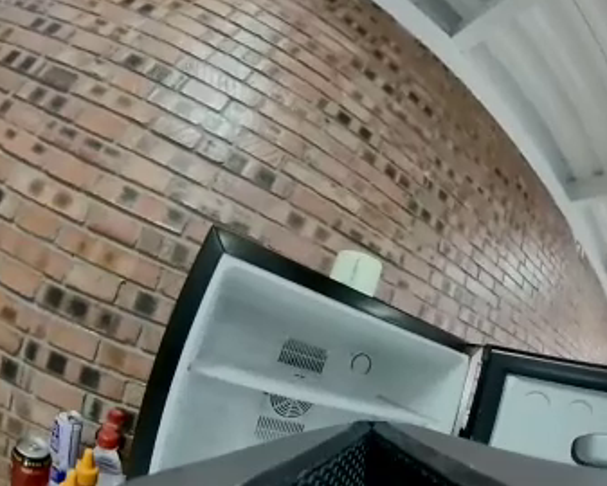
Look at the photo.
The depth of the point at (262, 139) is 687 millimeters.
Measured from the camera, the point at (208, 400) is 403 millimeters away.
Of the point at (555, 204) and the point at (485, 254), the one nearer the lens is the point at (485, 254).
The range from the camera to the point at (184, 218) is 592 millimeters.
Looking through the camera, the point at (523, 297) is about 992 millimeters away.
